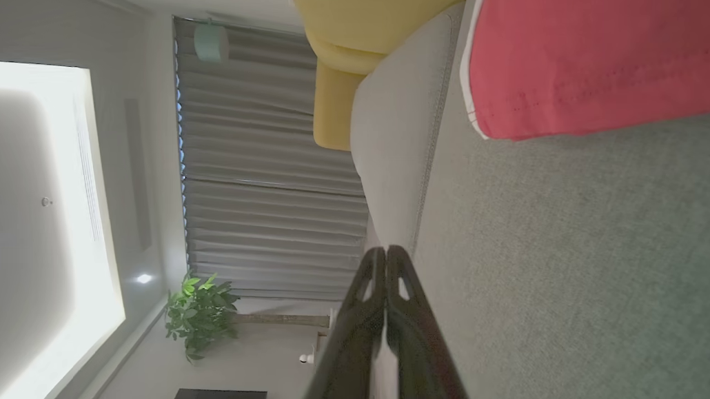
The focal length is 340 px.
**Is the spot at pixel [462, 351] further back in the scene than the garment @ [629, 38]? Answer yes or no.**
yes

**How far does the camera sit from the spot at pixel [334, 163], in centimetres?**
~379.7 centimetres

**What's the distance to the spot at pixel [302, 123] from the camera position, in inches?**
~144.8 inches

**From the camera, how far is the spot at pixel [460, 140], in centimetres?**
~30.6 centimetres

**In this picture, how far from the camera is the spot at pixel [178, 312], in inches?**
~126.2 inches

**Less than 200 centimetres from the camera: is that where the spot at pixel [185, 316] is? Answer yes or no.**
no

